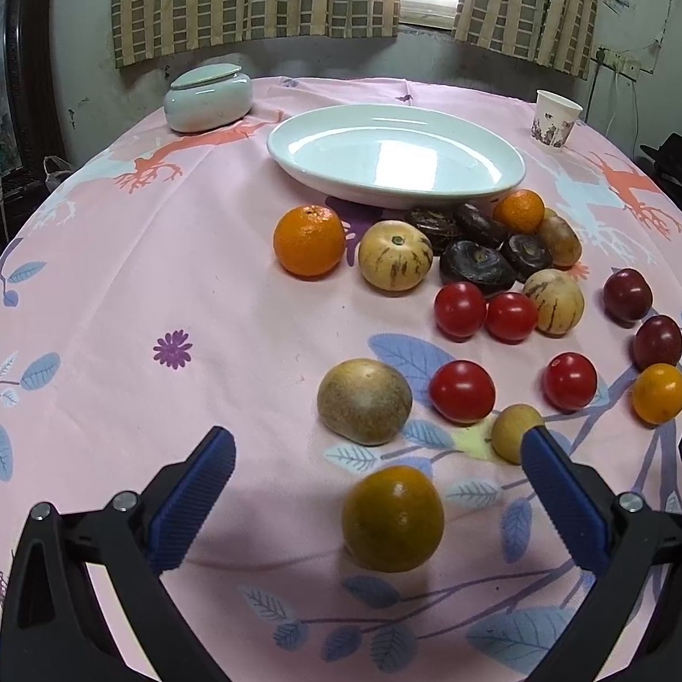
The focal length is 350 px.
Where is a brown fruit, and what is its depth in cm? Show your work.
Pixel: (365, 400)
Edge pixels: (322, 379), (406, 421)
Apparent size = √((406 - 322)² + (421 - 379)²) = 94 px
Actual size ≈ 4.0 cm
Distance from the camera = focal length × actual size / apparent size = 350 × 4.0 / 94 = 14.9 cm
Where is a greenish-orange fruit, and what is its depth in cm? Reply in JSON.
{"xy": [392, 517], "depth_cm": 10.4}
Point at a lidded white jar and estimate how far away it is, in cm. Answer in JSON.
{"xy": [206, 99], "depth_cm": 35.8}
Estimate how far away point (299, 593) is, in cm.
10.7
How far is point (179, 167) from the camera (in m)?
0.314
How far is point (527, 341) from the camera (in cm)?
20.1
